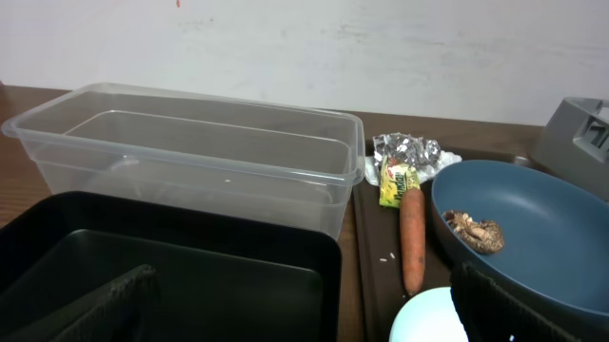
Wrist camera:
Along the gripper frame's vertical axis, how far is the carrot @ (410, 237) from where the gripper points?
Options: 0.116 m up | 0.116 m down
0.116 m down
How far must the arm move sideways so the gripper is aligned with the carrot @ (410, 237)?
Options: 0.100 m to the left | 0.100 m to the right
0.100 m to the right
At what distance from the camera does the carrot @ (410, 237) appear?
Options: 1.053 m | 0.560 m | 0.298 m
0.298 m
